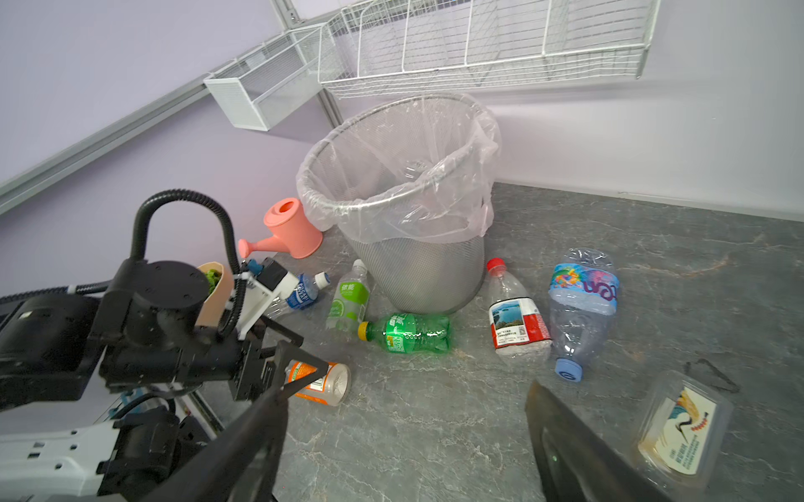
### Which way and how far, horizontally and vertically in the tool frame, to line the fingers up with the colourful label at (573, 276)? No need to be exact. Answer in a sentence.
You'd move 26 centimetres right and 15 centimetres down.

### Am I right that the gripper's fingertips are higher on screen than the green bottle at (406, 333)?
No.

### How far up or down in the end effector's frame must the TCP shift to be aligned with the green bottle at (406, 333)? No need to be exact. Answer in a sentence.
It's 23 centimetres down in the gripper's frame.

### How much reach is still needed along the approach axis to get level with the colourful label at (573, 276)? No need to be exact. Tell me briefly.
Roughly 31 centimetres.

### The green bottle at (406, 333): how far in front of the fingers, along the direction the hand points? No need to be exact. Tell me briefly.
28 centimetres along the approach axis.

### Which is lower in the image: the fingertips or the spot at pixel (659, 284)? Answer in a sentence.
In the image, the fingertips appear lower than the spot at pixel (659, 284).

